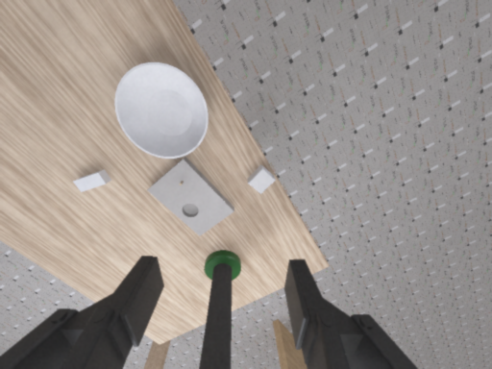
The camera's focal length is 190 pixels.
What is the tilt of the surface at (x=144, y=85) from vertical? 44°
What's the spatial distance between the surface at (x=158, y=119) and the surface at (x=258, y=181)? 8.1 in
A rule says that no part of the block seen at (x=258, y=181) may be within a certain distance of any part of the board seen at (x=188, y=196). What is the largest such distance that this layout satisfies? 2.4 in
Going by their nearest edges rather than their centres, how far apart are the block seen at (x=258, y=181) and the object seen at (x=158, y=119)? 4.5 in
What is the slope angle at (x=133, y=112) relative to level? 49°
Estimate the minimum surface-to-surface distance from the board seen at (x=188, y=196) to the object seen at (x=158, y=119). 0.7 in
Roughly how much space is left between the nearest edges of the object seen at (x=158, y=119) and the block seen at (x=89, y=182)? 4.1 in
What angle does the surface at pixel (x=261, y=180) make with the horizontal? 0°
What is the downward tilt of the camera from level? 66°
